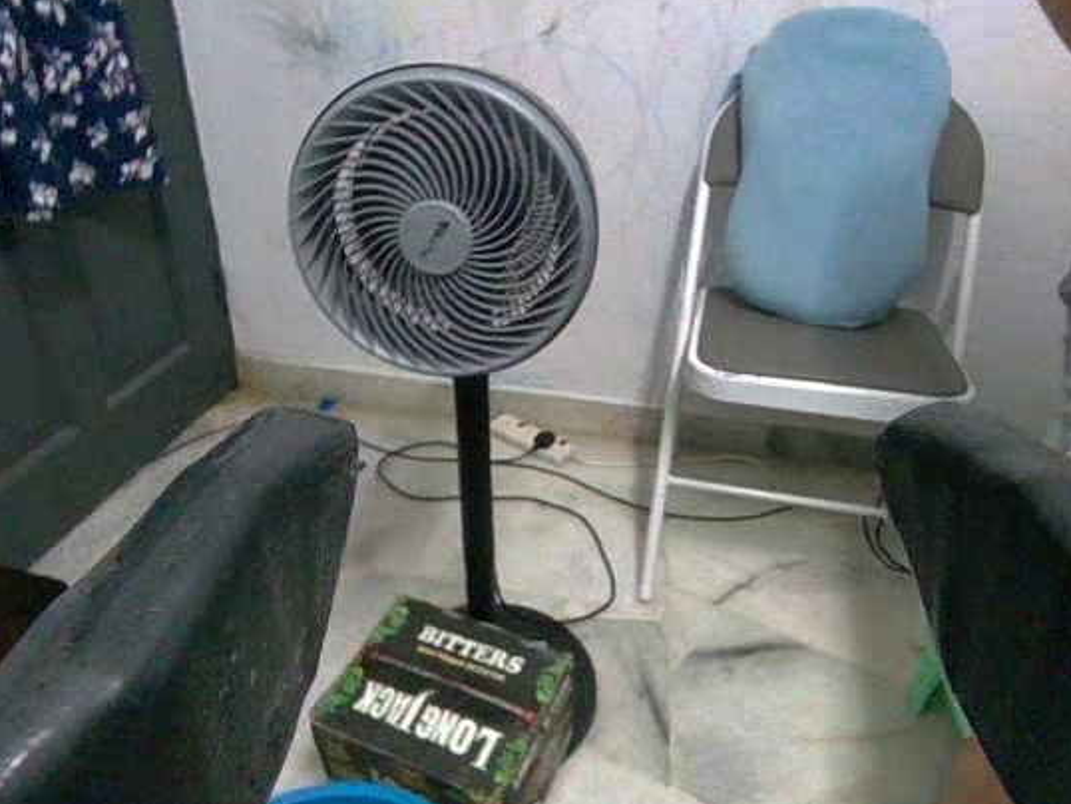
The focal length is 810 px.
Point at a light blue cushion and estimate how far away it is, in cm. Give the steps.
Location: (845, 88)
Edge pixels: (743, 155), (929, 175)
Size in pixels = √((929 − 743)² + (175 − 155)²) = 187 px
Physical size ≈ 26.6 cm
Distance = focal length × physical size ÷ size in pixels = 810 × 26.6 ÷ 187 = 115.2 cm
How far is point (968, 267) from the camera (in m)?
1.204
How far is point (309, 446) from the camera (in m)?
0.087
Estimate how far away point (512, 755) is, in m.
0.836
